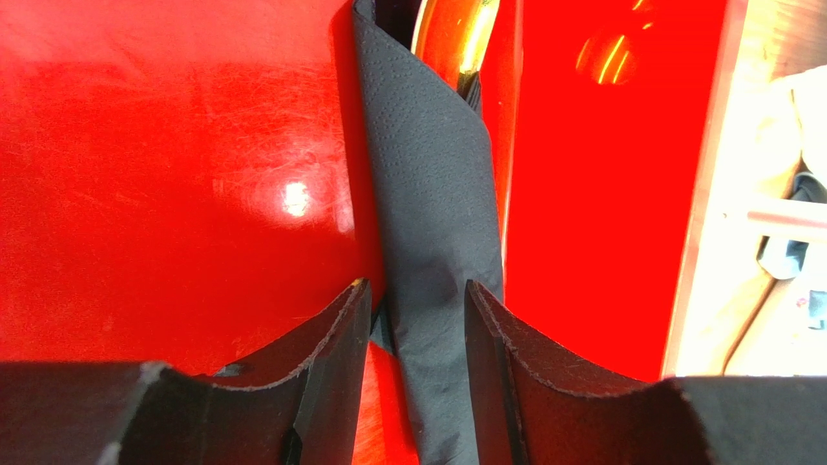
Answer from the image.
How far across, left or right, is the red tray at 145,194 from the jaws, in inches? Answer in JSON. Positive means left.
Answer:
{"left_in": 2.8}
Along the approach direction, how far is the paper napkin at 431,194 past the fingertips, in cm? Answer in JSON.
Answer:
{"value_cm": 2.4}
